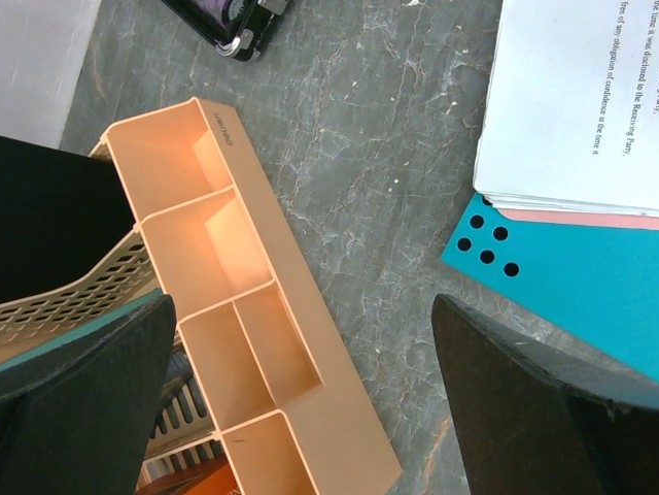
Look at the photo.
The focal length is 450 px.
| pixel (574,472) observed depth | 72 mm. |
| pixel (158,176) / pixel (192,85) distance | 108 mm. |
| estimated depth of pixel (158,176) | 359 mm. |
